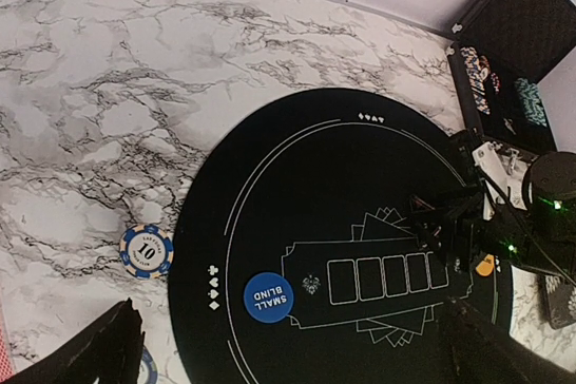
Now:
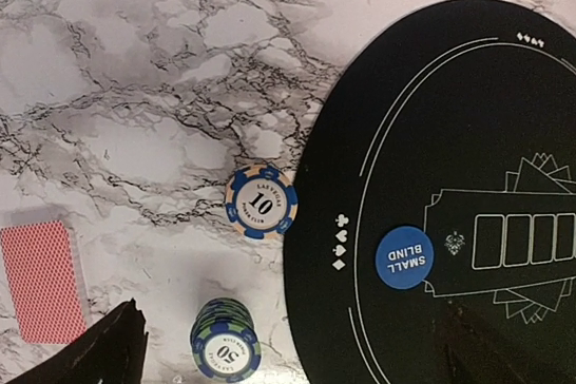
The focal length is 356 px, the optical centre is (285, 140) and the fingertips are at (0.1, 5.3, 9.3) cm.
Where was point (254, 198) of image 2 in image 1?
[141, 247]
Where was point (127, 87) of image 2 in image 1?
[40, 164]
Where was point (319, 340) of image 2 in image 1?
[206, 369]
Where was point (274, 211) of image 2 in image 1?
[156, 256]
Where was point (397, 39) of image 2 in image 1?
[252, 126]
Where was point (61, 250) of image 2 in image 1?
out of view
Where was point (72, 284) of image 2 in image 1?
out of view
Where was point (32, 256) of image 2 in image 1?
out of view
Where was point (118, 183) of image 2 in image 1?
[33, 243]
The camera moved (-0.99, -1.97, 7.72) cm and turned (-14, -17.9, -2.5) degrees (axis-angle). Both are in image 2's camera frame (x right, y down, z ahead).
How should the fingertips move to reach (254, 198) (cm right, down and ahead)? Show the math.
Match in image 1: (141, 247)
Lens distortion: too large to triangulate
Depth by eye ≈ 19.5 cm
Right of the camera = (x − centre x) × depth / focal length = (254 − 285) × 19.5 / 356 = -1.7 cm
Down from the camera = (y − centre y) × depth / focal length = (198 − 140) × 19.5 / 356 = 3.2 cm
From the fingertips = (right, down, depth) − fingertips = (-1.7, 3.2, 19.5) − (0.1, 5.3, 9.3) = (-1.8, -2.1, 10.2) cm
Would the fingertips close on that exact spot? no
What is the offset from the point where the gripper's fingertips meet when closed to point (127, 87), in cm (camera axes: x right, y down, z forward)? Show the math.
Match in image 1: (40, 164)
Lens distortion: too large to triangulate
Depth by eye ≈ 25.6 cm
Right of the camera ≈ -12.3 cm
Down from the camera ≈ -4.1 cm
From the fingertips = (right, down, depth) − fingertips = (-12.3, -4.1, 25.6) − (0.1, 5.3, 9.3) = (-12.4, -9.4, 16.3) cm
Would the fingertips close on that exact spot? no
